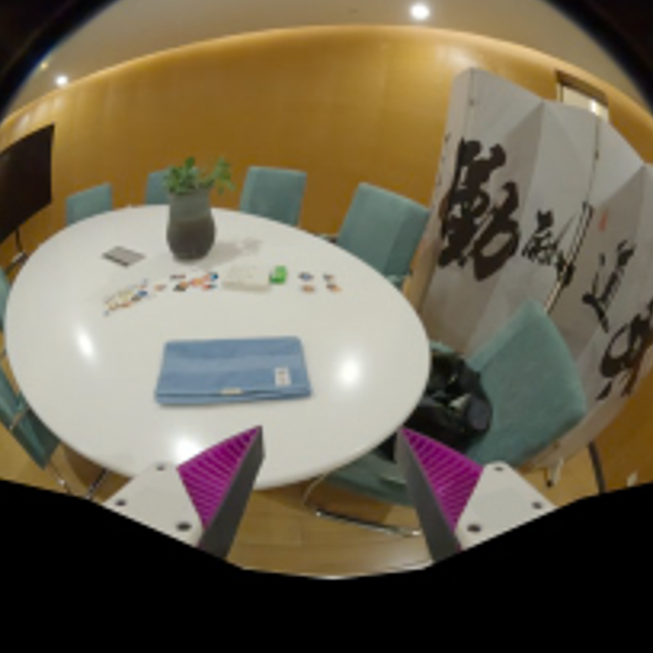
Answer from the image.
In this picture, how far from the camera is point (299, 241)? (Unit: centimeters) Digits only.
122.2
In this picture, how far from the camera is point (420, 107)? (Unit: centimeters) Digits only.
185.5
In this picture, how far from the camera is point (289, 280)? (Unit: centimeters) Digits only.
95.0
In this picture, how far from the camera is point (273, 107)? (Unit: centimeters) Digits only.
226.2
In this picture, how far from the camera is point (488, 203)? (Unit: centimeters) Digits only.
119.1
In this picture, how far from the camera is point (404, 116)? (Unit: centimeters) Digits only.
197.7
